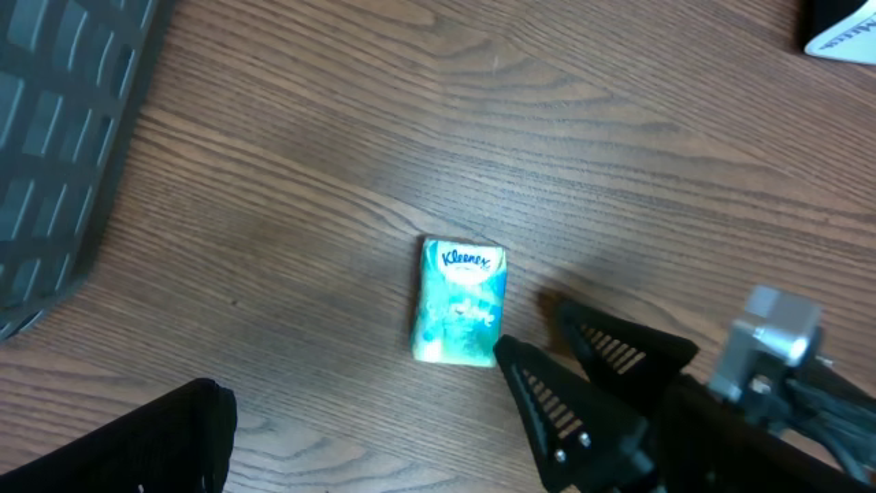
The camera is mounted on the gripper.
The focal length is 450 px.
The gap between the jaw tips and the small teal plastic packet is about seven inches.
